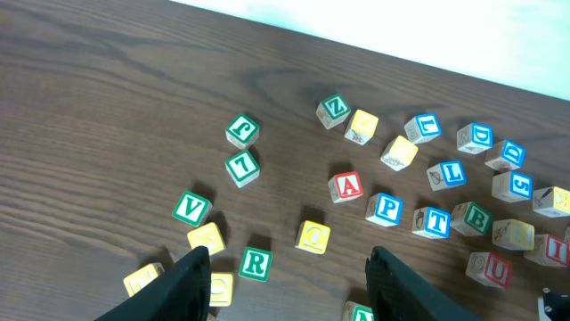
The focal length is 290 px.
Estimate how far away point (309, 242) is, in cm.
31.4
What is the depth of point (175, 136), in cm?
36.2
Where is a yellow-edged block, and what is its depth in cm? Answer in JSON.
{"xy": [139, 279], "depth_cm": 28.2}
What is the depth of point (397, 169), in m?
0.380
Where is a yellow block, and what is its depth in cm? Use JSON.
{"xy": [205, 236], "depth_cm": 30.3}
